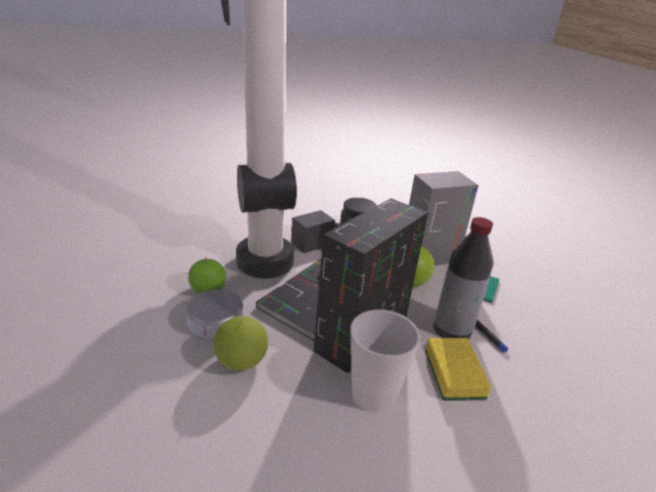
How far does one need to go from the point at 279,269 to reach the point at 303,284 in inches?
2.25

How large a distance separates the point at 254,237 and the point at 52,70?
5.640 ft

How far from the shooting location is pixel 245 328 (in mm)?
636

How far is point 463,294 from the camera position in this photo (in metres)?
0.70

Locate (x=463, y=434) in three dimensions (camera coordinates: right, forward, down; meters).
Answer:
(0.171, 0.601, 0.237)

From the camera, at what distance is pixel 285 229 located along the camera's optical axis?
101.0 cm

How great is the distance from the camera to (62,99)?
1661 mm

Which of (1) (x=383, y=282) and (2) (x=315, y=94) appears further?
(2) (x=315, y=94)

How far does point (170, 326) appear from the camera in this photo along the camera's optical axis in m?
0.73

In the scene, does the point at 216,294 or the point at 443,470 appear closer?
the point at 443,470

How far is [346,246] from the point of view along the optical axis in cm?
58.1

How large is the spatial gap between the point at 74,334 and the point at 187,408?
22.8cm

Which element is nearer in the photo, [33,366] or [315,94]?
[33,366]

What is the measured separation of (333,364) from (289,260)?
0.785ft

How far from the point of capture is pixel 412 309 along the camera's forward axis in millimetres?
810

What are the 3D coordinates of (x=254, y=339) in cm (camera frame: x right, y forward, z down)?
(-9.7, 63.2, 12.4)

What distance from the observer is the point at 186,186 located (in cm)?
115.1
